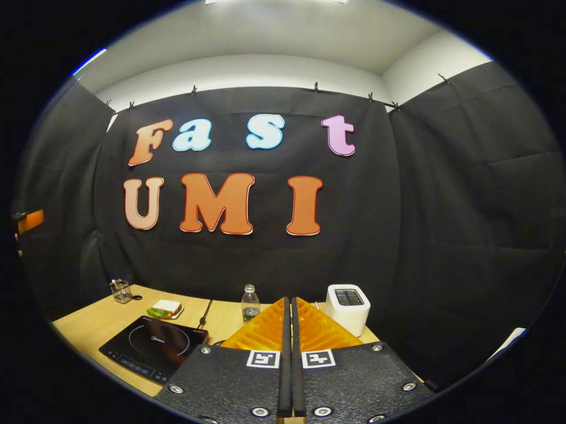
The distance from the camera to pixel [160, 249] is 84.1 cm.
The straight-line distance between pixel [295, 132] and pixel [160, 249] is 101.6 cm.
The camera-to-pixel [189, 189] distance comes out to 87.3 cm.
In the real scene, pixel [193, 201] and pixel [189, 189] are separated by 7.9 cm, point to point.
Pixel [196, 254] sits 85.4 cm from the camera.
